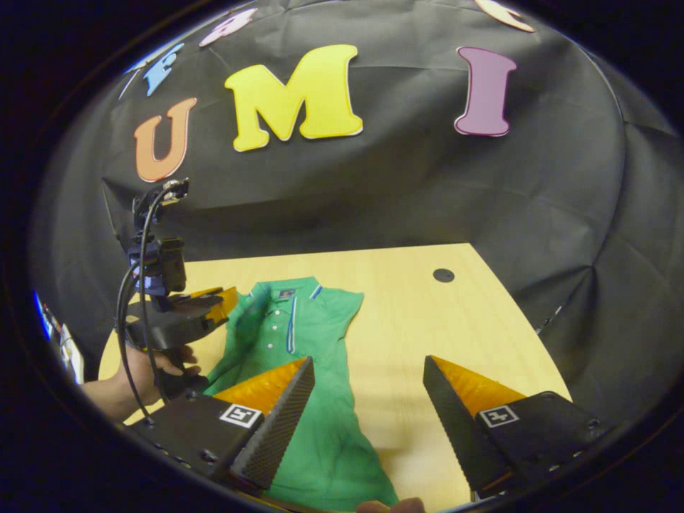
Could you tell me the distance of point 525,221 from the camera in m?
0.472

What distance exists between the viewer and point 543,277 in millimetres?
464

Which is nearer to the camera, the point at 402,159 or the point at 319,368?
the point at 319,368

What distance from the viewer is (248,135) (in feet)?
1.554

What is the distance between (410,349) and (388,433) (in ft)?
0.571

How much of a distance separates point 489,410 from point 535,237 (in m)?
0.635

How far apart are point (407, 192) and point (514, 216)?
319 mm

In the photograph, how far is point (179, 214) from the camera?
62.5 cm

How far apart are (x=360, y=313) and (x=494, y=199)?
1.583 ft

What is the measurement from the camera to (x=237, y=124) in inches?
17.83

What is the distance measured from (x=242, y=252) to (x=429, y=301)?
604 millimetres

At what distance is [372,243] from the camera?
25.96 inches

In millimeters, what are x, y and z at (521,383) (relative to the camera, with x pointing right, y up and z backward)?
(298, -248, -236)

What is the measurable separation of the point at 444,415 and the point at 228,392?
117 millimetres

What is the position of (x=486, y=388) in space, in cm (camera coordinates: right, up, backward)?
(7.1, -7.7, -8.0)

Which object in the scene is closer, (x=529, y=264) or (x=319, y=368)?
(x=319, y=368)

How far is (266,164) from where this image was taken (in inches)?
20.57

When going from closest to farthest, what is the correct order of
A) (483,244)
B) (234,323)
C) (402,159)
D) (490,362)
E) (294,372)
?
(294,372) < (490,362) < (234,323) < (402,159) < (483,244)

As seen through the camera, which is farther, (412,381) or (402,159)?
(402,159)

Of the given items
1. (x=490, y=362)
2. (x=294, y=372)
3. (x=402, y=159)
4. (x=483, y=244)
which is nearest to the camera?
(x=294, y=372)

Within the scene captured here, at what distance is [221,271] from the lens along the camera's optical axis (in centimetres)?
60.5

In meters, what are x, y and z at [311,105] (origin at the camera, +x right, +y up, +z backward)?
(-0.083, 0.390, -0.412)

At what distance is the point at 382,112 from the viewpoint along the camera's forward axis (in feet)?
1.322
